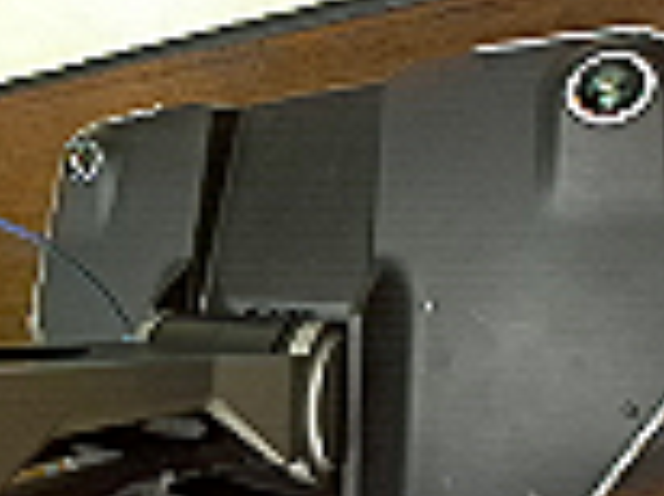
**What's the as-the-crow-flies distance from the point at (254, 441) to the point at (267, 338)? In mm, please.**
80 mm

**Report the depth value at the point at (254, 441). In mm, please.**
374 mm

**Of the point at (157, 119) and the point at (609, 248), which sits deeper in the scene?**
The point at (157, 119)

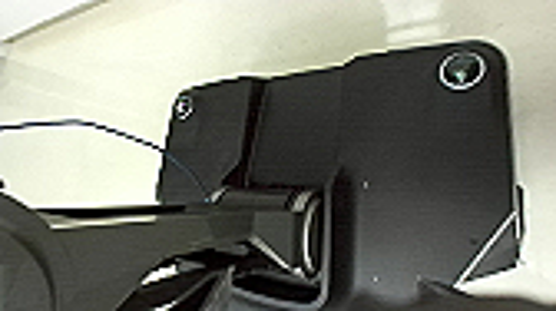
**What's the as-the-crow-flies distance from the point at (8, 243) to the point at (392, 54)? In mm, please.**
492 mm

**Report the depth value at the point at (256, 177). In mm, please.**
589 mm

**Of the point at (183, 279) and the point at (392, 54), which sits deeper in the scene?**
The point at (392, 54)

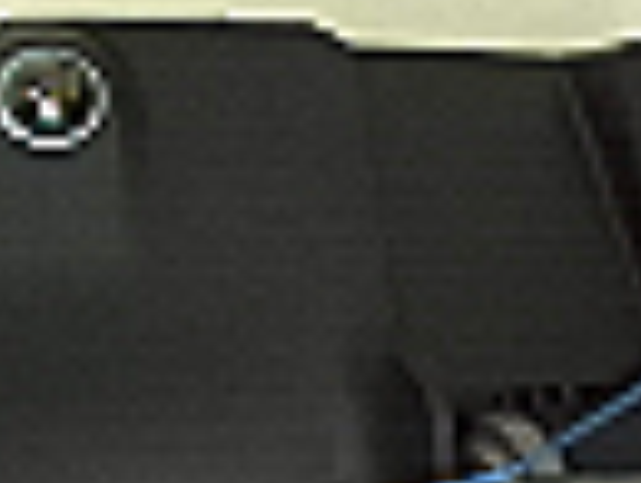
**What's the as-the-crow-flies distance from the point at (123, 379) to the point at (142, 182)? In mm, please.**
102 mm

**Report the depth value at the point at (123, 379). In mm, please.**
448 mm

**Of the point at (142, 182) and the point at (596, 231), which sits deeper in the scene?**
The point at (596, 231)

